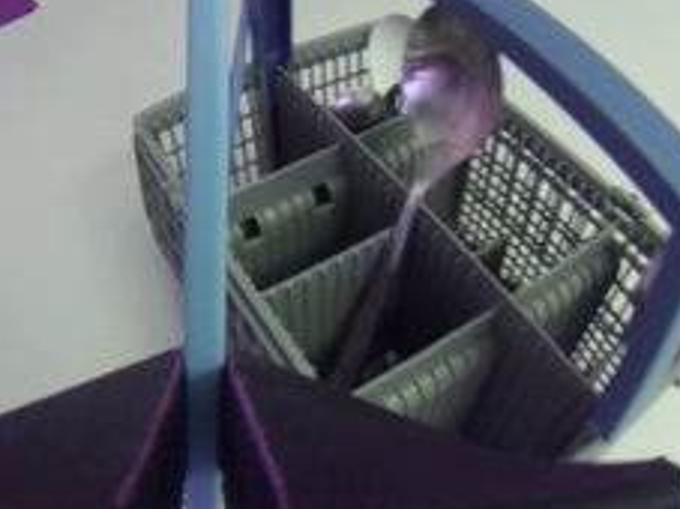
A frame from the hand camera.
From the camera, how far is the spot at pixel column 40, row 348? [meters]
0.345 meters

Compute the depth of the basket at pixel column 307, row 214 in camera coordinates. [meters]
0.303 meters

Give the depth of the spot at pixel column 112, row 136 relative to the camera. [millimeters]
455 millimeters

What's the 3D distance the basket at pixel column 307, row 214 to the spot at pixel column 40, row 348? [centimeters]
16.9 centimeters

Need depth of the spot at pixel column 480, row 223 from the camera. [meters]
0.337 meters

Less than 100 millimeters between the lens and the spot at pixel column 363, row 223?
no

